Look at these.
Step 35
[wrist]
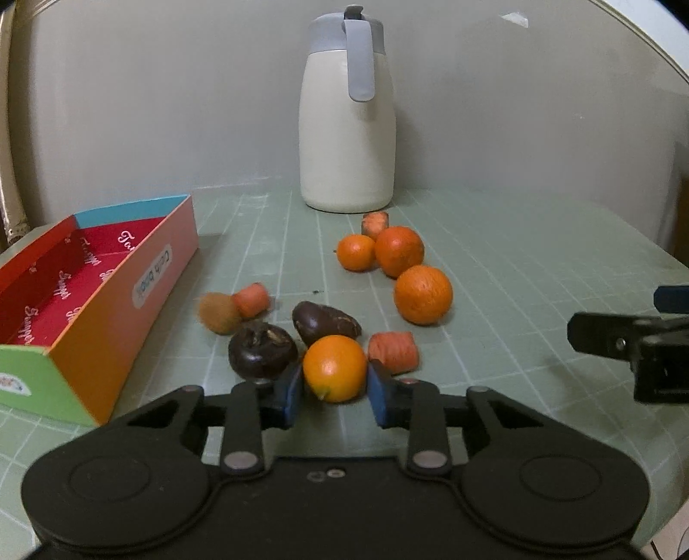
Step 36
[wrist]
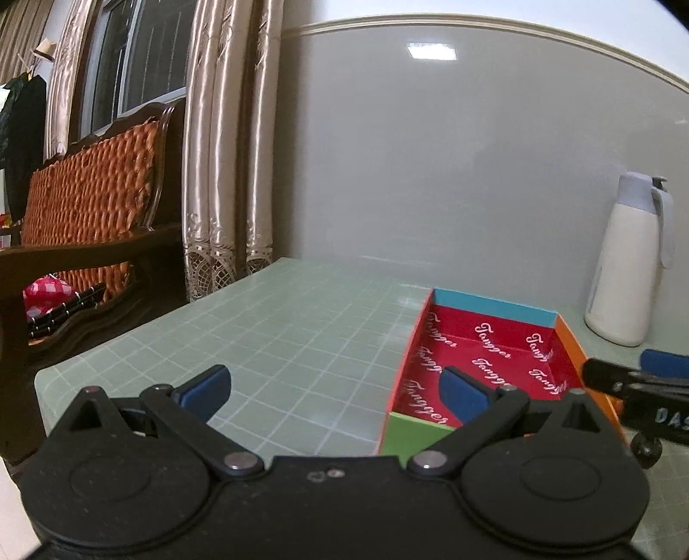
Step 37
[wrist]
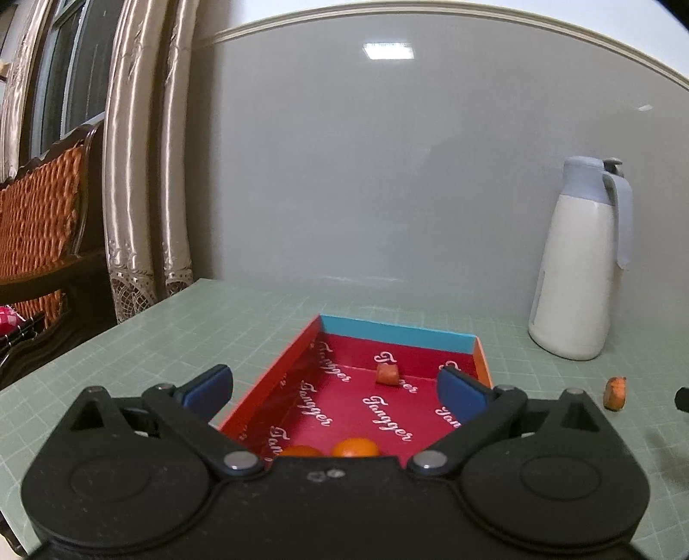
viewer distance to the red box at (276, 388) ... 246 millimetres.
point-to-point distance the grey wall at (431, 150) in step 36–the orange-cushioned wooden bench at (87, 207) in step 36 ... 1001 millimetres.
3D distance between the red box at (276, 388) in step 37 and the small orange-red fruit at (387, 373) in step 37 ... 114 millimetres.
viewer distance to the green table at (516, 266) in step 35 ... 282 millimetres.
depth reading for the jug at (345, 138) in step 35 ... 344 millimetres.
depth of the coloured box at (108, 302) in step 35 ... 145 millimetres.
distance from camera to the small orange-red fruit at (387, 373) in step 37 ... 305 millimetres.
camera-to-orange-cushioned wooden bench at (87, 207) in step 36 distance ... 769 millimetres.
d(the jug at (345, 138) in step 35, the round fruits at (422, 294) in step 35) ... 240 millimetres.
